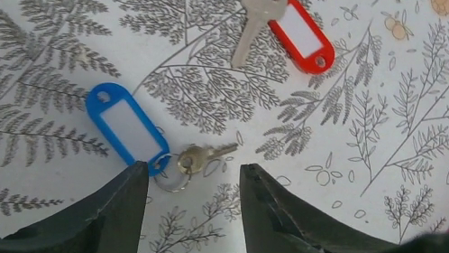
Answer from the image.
1. What does the blue key tag seen at column 131, row 133 measure across? (in cm) Format: JSON
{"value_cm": 2.1}
2. Could you tell me the width of the red key tag seen at column 303, row 40? (in cm) Format: JSON
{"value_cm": 2.3}
3. Which is closest to the camera between the red key tag seen at column 303, row 40 and the blue key tag seen at column 131, row 133? Format: JSON
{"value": "blue key tag"}
4. What does the red key tag seen at column 303, row 40 measure lengthwise? (in cm) Format: JSON
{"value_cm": 3.9}
5. Give me a length estimate for the blue key tag seen at column 131, row 133. (in cm) Format: JSON
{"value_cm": 4.9}
